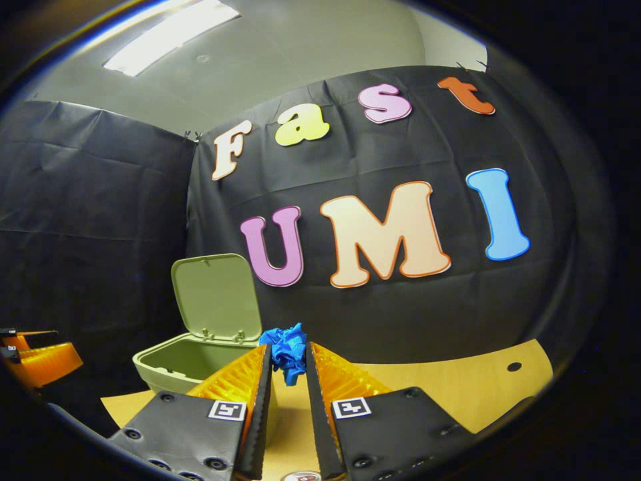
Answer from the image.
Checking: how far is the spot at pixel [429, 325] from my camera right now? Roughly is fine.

22 inches

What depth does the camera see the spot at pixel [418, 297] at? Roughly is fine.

23 inches

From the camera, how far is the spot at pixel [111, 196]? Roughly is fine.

22 inches

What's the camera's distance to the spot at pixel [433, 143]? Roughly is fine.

23 inches

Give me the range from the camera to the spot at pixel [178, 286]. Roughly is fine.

15 inches

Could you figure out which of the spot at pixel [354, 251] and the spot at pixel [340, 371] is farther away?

the spot at pixel [354, 251]

